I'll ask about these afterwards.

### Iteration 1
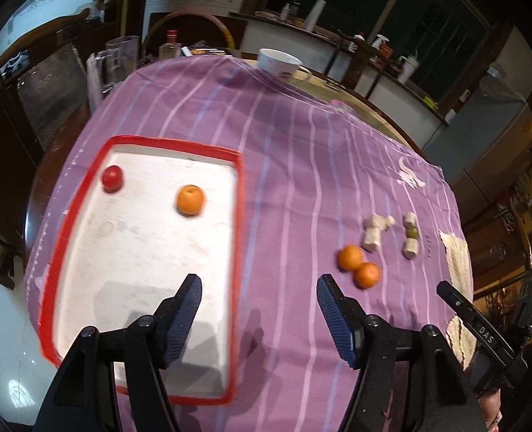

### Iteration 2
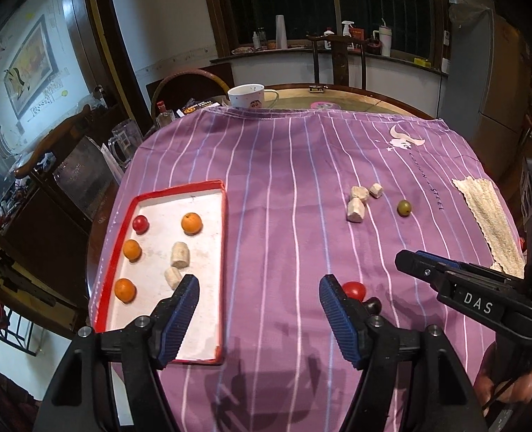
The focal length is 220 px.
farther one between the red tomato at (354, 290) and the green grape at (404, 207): the green grape
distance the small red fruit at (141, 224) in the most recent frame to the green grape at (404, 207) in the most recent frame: 462mm
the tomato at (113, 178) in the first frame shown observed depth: 212mm
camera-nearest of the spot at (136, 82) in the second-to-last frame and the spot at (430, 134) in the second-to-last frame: the spot at (136, 82) in the second-to-last frame
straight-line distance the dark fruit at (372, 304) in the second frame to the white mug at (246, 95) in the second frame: 533mm
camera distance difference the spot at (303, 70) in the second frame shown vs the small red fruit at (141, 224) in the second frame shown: 982mm
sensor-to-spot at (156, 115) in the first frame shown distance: 288mm
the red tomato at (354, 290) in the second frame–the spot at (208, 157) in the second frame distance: 383mm
